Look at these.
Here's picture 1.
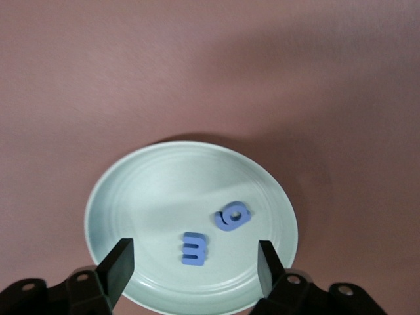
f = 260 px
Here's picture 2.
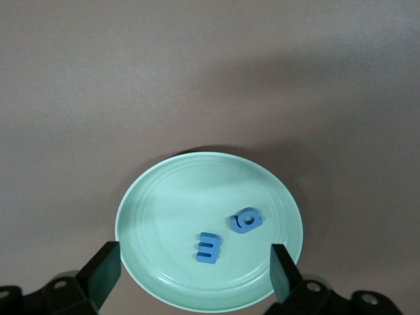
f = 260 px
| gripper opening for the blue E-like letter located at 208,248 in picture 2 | 2.4 cm |
